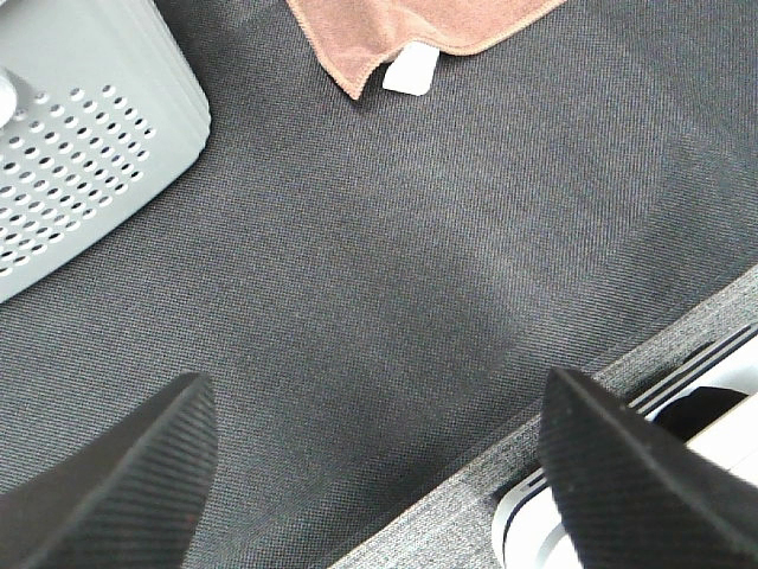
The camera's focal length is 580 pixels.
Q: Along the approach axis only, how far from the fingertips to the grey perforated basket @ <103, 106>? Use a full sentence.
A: Ignoring sideways offset, the grey perforated basket @ <103, 106> is ahead of the fingertips along the gripper's axis by 0.168 meters.
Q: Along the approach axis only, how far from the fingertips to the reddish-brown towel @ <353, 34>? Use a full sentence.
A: Ignoring sideways offset, the reddish-brown towel @ <353, 34> is ahead of the fingertips along the gripper's axis by 0.286 meters.
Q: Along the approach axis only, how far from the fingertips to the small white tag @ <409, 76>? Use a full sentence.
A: Ignoring sideways offset, the small white tag @ <409, 76> is ahead of the fingertips along the gripper's axis by 0.259 meters.
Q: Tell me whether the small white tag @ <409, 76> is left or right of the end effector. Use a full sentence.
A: To center on the small white tag @ <409, 76>, the arm must translate right.
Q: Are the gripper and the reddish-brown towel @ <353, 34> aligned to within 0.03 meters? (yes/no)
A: no
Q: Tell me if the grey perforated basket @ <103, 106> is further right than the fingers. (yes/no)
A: no
